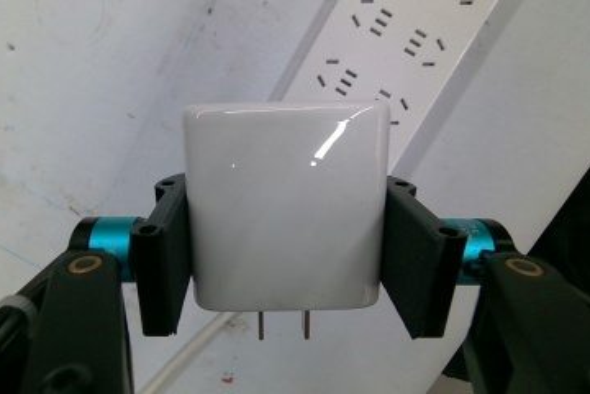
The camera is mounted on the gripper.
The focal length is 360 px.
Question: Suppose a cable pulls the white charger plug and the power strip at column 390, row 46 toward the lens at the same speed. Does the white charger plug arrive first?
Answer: Yes.

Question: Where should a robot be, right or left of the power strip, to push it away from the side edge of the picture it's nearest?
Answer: Right.

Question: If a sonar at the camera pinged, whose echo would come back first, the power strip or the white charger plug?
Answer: The white charger plug.

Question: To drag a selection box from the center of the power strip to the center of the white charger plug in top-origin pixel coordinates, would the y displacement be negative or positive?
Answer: Positive.

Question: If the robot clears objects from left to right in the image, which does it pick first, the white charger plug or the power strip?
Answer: The white charger plug.

